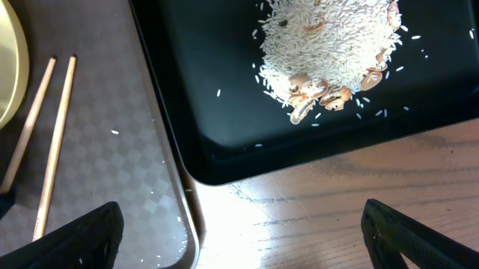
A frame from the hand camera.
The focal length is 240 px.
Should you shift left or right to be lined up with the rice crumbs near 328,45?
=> right
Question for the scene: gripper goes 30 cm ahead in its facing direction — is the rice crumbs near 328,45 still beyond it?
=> no
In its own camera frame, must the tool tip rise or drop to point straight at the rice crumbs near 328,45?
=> up
